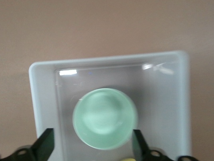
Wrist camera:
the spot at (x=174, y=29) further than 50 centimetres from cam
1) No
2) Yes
1
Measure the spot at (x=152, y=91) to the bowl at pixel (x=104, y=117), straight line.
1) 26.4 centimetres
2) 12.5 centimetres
2
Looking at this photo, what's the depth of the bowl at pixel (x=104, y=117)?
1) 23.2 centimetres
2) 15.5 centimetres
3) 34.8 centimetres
3
